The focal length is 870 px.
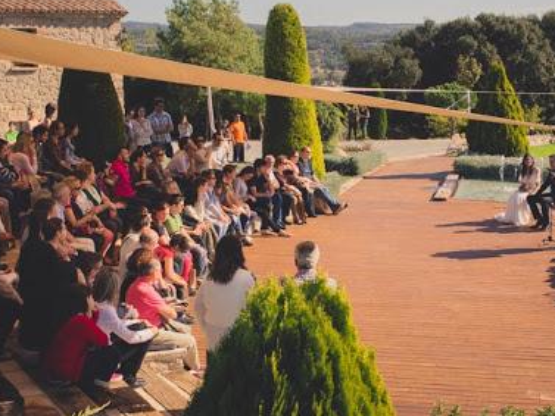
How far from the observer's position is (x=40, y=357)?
7.01 metres

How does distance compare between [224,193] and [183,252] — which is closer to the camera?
[183,252]

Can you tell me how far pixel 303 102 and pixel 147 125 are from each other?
377cm

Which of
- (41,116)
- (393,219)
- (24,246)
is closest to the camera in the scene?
(24,246)

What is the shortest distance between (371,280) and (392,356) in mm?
3081

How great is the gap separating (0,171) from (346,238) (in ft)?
18.2

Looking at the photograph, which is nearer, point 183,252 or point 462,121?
point 183,252

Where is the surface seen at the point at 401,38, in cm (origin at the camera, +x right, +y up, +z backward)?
(832, 1141, -5828)

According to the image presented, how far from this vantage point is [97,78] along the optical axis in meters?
18.1

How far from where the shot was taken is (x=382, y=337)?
9.26m

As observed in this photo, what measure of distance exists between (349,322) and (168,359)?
4.42 meters

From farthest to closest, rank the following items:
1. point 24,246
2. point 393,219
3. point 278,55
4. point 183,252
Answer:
point 278,55
point 393,219
point 183,252
point 24,246

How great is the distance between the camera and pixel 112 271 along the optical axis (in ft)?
22.8

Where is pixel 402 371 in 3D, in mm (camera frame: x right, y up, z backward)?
(1187, -1553, -8238)

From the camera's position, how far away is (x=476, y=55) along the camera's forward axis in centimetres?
5389

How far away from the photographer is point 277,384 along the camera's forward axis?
336 cm

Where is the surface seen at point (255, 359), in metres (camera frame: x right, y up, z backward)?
(-0.08, -0.59, -3.44)

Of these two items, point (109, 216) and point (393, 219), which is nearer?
point (109, 216)

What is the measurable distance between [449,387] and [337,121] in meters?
21.2

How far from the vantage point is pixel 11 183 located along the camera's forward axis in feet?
37.9

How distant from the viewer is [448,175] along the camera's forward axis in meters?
21.5

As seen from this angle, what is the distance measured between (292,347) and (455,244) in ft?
35.0

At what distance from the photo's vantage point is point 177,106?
35.3m
